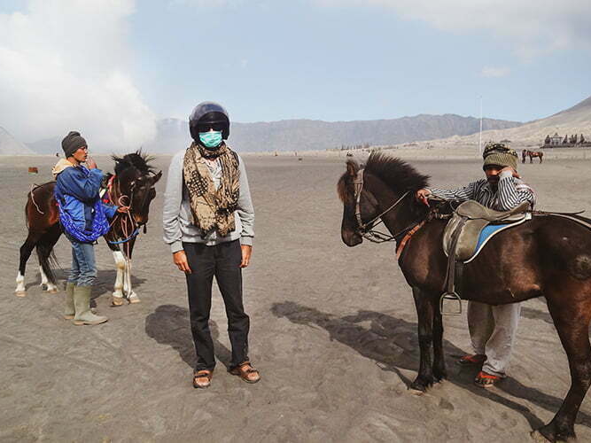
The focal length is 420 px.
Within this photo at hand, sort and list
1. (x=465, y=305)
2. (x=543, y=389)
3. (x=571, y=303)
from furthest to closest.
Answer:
(x=465, y=305)
(x=543, y=389)
(x=571, y=303)

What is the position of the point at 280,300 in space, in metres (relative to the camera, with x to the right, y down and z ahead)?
(-0.24, 1.29, 6.82)

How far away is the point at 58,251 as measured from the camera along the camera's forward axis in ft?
33.8

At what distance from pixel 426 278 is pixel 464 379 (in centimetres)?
125

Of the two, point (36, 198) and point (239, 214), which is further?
point (36, 198)

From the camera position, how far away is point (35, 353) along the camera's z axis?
5.01 metres

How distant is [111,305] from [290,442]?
4.38 metres

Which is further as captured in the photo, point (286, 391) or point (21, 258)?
point (21, 258)

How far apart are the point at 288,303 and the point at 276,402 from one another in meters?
2.80

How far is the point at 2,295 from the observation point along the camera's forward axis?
705 cm

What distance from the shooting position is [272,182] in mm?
24038

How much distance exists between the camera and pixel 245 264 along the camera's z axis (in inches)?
161

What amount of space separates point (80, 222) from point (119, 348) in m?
1.65

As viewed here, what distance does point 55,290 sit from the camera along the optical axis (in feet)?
23.7

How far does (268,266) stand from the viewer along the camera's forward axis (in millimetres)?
8847

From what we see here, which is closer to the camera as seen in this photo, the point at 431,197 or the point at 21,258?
the point at 431,197

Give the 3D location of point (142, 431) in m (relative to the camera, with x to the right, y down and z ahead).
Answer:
(-1.29, 1.76, 3.54)

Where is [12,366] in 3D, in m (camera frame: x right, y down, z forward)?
(-3.16, 1.62, 4.71)

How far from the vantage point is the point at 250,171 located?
33.5 meters

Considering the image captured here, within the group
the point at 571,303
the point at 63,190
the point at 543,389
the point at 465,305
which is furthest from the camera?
the point at 465,305

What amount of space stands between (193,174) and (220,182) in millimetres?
256

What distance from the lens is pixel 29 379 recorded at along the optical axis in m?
4.42

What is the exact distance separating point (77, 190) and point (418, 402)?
463 centimetres
